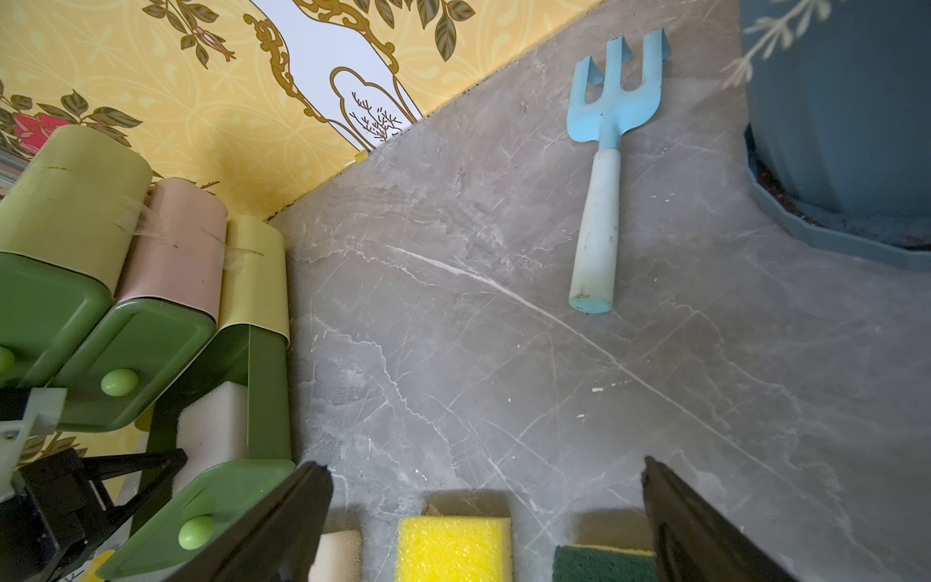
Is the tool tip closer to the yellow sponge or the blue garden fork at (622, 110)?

yellow sponge

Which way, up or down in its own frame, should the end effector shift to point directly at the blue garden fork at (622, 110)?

up

